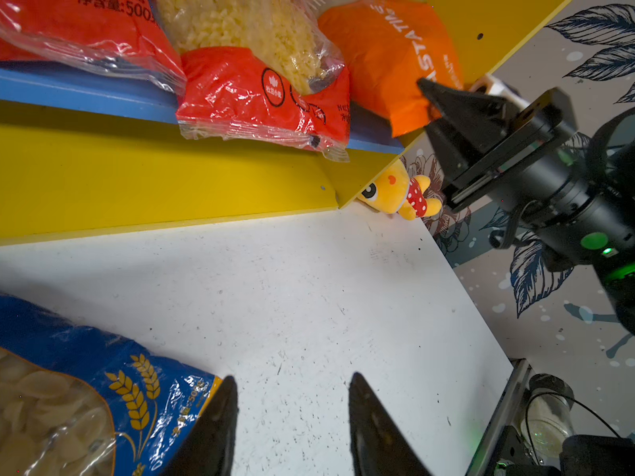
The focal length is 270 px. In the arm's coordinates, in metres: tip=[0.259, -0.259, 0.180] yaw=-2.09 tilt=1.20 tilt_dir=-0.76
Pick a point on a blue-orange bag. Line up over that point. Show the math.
Blue-orange bag: at (37, 329)
Spot straight below the gripper: (183, 423)
Gap right in the image ≈ -0.100 m
Gap up in the image ≈ 0.041 m
Image right, in the arm's axes = (cos(yaw), sin(yaw)) = (cos(-2.09), sin(-2.09)) = (-0.496, -0.868)
Image up, in the arm's axes = (-sin(yaw), cos(yaw)) = (0.868, -0.496)
Move = gap right × image right + gap up × image up = -0.100 × (-0.496, -0.868) + 0.041 × (0.868, -0.496) = (0.085, 0.066) m
New position = tip + move = (0.259, -0.259) + (0.085, 0.066) = (0.344, -0.193) m
Length of the move = √(0.085² + 0.066²) = 0.108 m
Already lined up (within 0.02 m)? 0.108 ≥ 0.02, so no
